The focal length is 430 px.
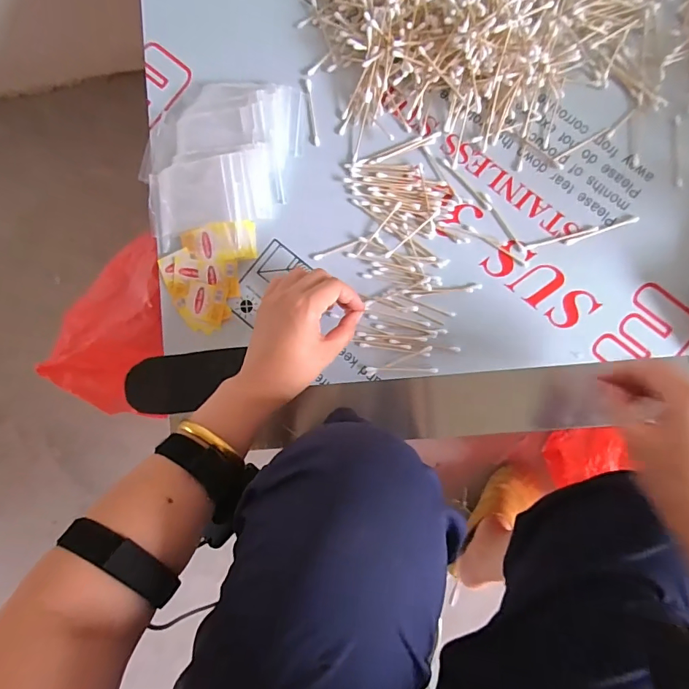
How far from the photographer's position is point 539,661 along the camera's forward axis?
1.208 ft

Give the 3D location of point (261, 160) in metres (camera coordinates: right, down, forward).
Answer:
(-0.088, -0.195, 0.457)

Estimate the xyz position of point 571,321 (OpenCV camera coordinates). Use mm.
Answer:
(227, -23, 432)

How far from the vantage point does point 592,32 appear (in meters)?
0.438

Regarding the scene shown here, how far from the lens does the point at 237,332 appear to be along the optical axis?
46.5 centimetres

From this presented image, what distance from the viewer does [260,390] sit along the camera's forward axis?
14.35 inches

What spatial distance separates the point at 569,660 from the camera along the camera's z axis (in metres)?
0.353

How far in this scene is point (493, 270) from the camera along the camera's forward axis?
17.34 inches

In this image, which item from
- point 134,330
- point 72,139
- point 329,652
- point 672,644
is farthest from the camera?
point 72,139

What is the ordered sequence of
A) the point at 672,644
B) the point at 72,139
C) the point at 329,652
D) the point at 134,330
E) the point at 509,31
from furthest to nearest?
the point at 72,139, the point at 134,330, the point at 509,31, the point at 672,644, the point at 329,652

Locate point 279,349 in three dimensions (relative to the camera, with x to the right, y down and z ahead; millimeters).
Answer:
(-56, 4, 372)

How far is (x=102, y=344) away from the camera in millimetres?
661

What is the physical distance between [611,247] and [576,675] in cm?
38.0

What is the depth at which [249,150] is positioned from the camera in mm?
453

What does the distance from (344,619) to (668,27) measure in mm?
601

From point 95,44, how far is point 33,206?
0.554 metres

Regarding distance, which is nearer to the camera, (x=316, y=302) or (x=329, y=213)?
(x=316, y=302)

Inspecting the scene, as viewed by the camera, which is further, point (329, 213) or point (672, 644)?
point (329, 213)

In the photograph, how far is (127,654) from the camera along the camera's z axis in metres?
0.281

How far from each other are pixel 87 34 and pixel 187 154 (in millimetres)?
1139

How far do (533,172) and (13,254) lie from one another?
1.194 metres

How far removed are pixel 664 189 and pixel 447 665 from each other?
0.526 meters

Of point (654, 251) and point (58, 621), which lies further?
point (654, 251)
